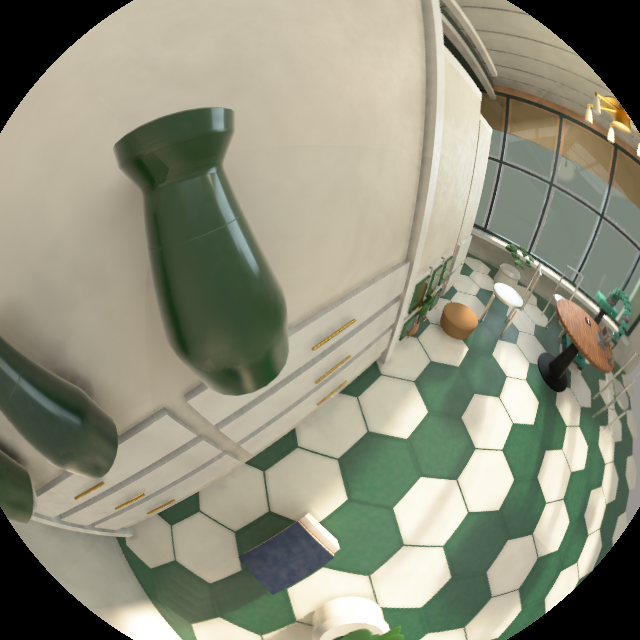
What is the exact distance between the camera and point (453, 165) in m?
1.070

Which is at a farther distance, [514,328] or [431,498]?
[514,328]

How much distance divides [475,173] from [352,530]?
307.5cm

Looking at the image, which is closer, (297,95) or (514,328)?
(297,95)

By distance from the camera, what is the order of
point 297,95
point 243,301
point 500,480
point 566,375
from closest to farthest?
point 243,301, point 297,95, point 500,480, point 566,375

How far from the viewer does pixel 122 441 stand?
478 millimetres

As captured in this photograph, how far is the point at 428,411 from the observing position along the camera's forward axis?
5.192 ft

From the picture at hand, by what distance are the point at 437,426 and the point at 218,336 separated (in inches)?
70.38

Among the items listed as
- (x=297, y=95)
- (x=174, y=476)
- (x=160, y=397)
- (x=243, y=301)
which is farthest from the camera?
(x=174, y=476)

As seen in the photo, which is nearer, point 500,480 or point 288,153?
point 288,153

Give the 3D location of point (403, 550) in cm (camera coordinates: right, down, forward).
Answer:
(54.5, 150.5, 81.9)

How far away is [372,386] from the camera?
1784 mm

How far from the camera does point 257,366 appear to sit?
15.89 inches

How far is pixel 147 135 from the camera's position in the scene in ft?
0.435

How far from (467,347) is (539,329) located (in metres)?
1.619

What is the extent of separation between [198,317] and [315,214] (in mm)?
498

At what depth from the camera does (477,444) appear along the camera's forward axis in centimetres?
129.6

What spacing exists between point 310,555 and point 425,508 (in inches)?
34.42

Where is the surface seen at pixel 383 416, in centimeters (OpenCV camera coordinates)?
(49.5, 75.3, 158.4)

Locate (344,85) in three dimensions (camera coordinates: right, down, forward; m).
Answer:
(0.073, -0.696, 0.396)

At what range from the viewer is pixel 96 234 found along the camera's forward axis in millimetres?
262

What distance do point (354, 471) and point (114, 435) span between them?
143.8cm

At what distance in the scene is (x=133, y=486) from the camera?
1.894 feet
